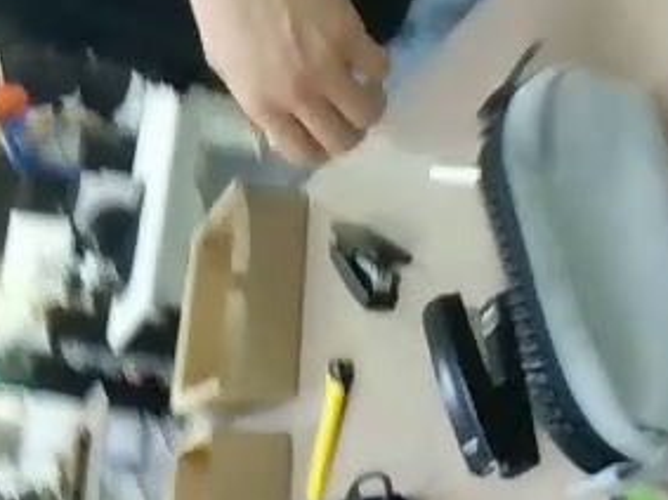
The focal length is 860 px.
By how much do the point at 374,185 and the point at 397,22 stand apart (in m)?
0.153

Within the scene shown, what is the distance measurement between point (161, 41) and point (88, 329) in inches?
155.11

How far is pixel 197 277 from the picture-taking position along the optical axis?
107.5cm

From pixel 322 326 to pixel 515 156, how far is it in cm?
48.3

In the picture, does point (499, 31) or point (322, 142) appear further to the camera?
point (499, 31)

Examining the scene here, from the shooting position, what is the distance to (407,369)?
2.167ft

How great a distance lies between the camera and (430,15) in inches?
29.31

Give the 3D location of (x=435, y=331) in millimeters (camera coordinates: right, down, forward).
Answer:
(62, 50, 518)

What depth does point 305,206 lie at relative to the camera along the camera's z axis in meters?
0.946

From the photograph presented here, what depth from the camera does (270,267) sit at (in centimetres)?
90.6

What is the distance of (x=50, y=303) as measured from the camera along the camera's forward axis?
445.5 centimetres

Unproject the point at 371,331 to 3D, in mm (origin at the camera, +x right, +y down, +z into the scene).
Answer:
(33, 71, 736)

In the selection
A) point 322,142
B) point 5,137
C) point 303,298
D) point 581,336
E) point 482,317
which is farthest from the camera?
point 5,137

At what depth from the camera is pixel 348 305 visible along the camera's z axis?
798 mm

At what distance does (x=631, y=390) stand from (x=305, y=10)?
10.12 inches

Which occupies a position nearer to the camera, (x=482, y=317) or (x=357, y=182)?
(x=482, y=317)

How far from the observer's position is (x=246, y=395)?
0.858 m

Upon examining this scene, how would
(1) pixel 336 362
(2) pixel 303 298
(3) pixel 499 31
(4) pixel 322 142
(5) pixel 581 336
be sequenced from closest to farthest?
1. (5) pixel 581 336
2. (4) pixel 322 142
3. (3) pixel 499 31
4. (1) pixel 336 362
5. (2) pixel 303 298

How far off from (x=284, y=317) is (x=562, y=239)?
54.4cm

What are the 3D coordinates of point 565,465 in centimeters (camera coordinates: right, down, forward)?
(13.2, 12.1, 45.9)

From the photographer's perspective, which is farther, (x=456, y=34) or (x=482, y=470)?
(x=456, y=34)

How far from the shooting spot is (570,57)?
1.712 ft

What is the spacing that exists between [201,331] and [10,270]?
15.195 ft
